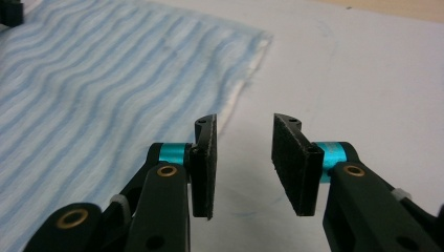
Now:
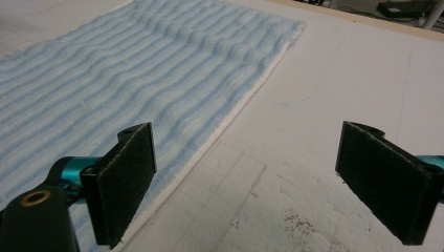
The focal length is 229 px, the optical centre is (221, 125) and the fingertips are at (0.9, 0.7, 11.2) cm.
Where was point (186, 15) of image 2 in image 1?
[91, 37]
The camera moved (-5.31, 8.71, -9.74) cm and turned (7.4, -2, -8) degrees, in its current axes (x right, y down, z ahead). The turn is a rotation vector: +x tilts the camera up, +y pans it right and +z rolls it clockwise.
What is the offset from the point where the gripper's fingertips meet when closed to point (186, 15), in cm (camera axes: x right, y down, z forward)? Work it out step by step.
Match in image 1: (91, 37)
Lens distortion: small
Without the rotation = (91, 37) rotated by (-7.4, 2, 8) degrees = (117, 55)
Disparity in x = 117 - 186 = -69 px
Pixels from centre = 117 - 221 = -104 px
Depth = (focal length * move right - pixels from centre * move ahead) / disparity = (229 * (-5.31) - (-104) * (-9.74)) / (-69) = (-1215.99 - 1012.96) / (-69) = -2228.95 / (-69) = 32.3 cm
Right of the camera: about -5.0 cm
Down from the camera: about -15.7 cm
From the fingertips = (right, down, depth) - fingertips = (-5.0, -15.7, 32.3) - (0.9, 0.7, 11.2) = (-5.9, -16.4, 21.1) cm
Between the fingers? no
